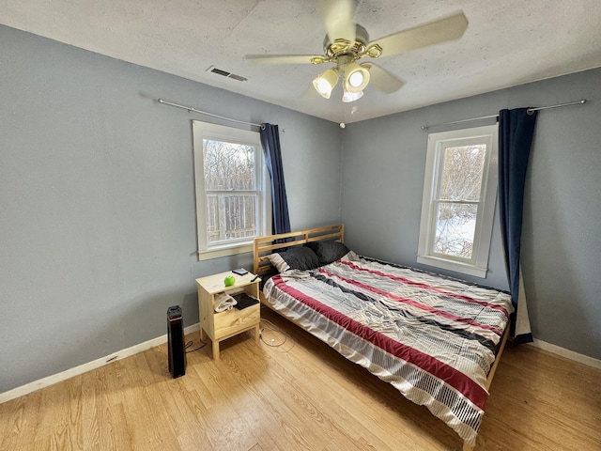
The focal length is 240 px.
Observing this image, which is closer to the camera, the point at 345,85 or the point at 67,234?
the point at 345,85

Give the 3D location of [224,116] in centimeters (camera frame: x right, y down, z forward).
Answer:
(-78, -113, 245)

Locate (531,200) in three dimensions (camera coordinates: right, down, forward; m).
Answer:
(2.17, -0.23, 2.23)

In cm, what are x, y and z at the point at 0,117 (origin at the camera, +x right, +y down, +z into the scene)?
(-188, -67, 149)

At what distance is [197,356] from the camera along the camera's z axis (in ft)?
6.92

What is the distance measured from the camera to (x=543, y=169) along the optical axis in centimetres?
216

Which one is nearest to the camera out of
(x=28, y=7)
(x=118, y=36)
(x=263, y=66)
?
(x=28, y=7)

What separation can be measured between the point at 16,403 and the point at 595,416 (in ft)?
12.8

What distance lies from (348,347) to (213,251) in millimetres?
1601

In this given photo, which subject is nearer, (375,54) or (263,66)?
(375,54)

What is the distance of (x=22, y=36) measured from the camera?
1.52 meters

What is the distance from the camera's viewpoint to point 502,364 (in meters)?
2.10

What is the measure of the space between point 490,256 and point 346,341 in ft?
6.13

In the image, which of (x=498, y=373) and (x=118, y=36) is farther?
(x=498, y=373)

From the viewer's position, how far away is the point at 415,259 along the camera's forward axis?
306 cm

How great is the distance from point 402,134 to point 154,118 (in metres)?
2.76

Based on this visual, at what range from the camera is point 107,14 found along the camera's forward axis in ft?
4.52

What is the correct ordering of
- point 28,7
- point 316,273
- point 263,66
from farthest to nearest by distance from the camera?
point 316,273 → point 263,66 → point 28,7

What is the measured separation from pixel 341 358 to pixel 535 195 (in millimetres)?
2340

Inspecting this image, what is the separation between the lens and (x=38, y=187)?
1635 millimetres

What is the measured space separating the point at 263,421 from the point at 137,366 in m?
1.21

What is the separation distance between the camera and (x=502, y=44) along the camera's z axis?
1.61m

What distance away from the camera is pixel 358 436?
1426 mm
